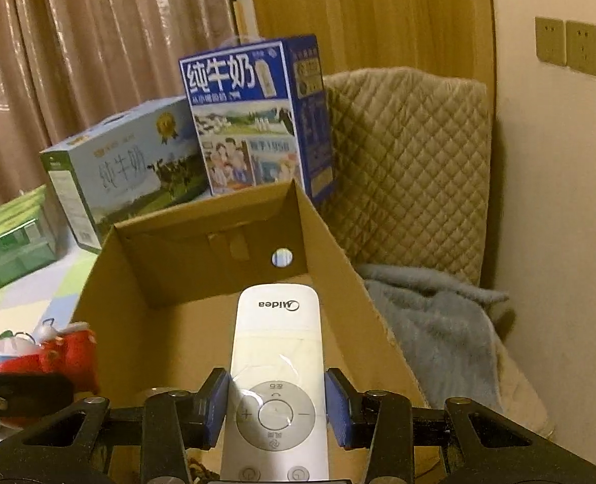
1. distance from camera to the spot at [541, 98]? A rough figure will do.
Depth: 585 millimeters.
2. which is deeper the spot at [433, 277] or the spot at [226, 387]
The spot at [433, 277], I'd say.
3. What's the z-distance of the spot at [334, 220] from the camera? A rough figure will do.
About 728 millimeters.
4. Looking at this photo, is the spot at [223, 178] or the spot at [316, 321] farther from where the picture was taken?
That's the spot at [223, 178].
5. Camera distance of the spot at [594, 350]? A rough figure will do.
The spot at [594, 350] sits about 529 millimeters away.
